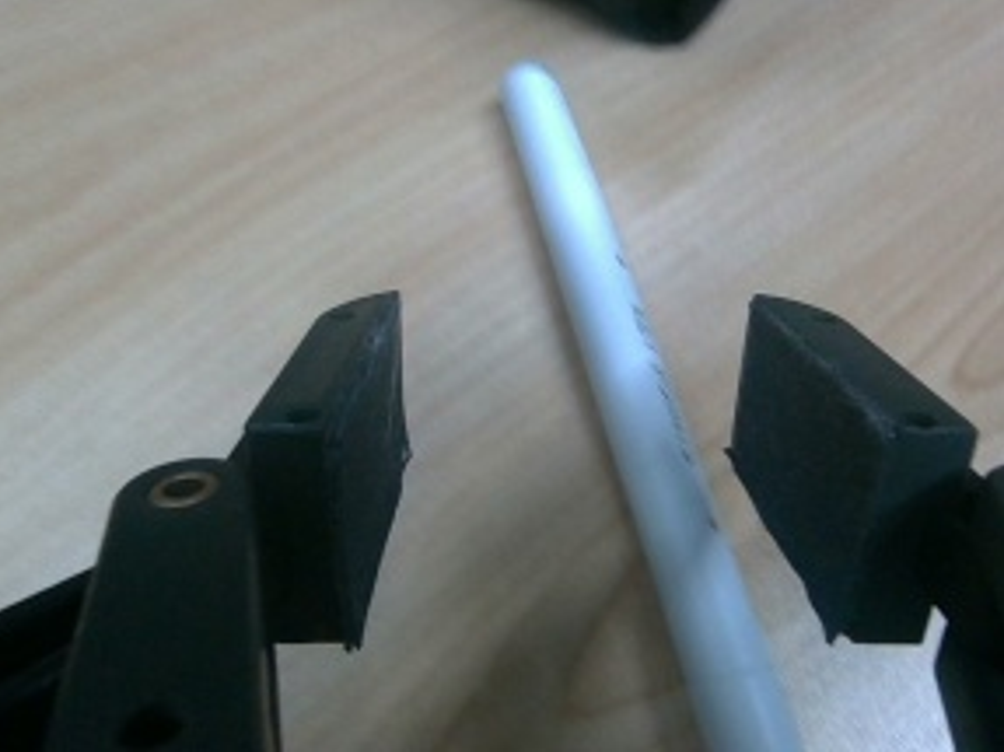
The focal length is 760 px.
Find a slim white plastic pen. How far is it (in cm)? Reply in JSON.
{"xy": [627, 376], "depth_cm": 12.4}
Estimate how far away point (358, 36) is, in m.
0.175
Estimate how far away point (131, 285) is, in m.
0.144
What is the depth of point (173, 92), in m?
0.167
